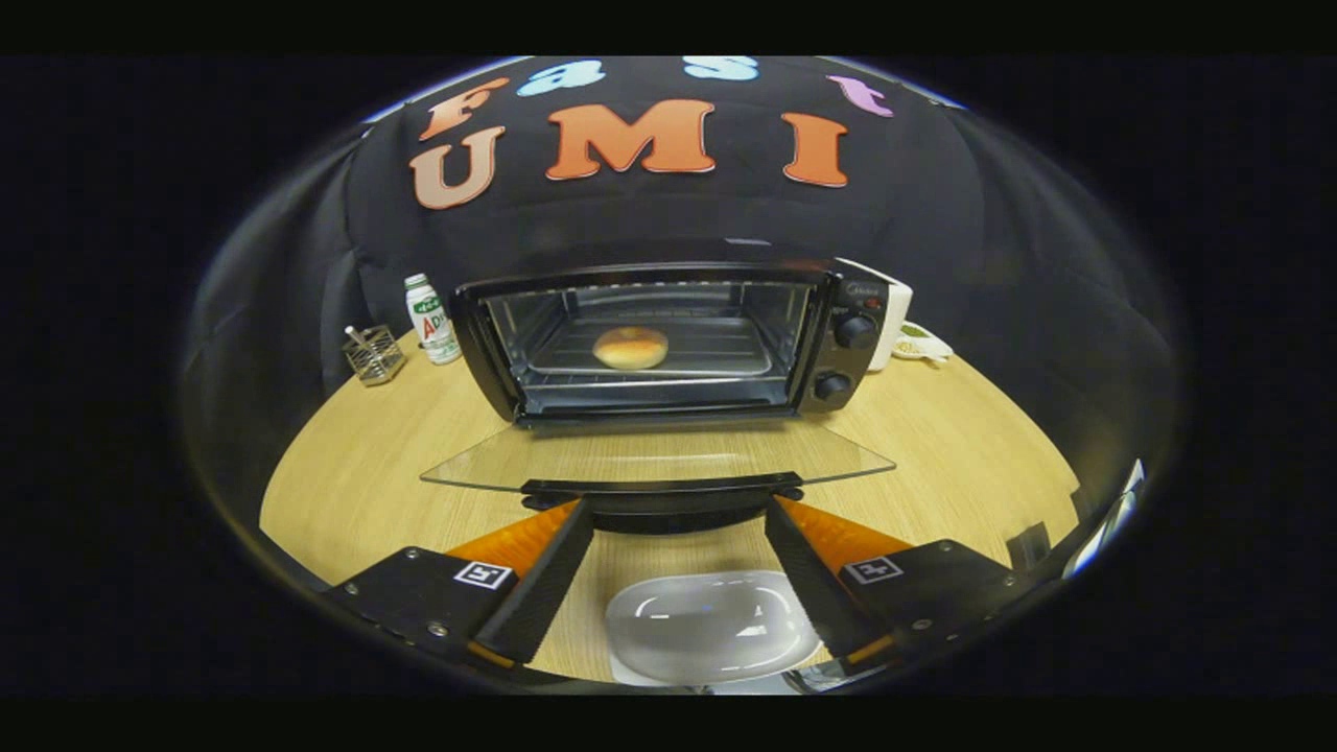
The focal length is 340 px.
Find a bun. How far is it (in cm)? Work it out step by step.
Location: (632, 349)
Edge pixels: (592, 348), (667, 348)
Span in pixels = 667 − 592 = 75 px
Actual span ≈ 7.9 cm
Depth = focal length × actual span ÷ span in pixels = 340 × 7.9 ÷ 75 = 35.8 cm
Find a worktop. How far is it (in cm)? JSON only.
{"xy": [397, 448], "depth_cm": 32.2}
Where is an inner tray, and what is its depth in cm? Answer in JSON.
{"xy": [731, 361], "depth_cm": 34.1}
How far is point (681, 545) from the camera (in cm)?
23.8
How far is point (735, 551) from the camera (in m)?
0.230
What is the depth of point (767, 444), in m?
0.336
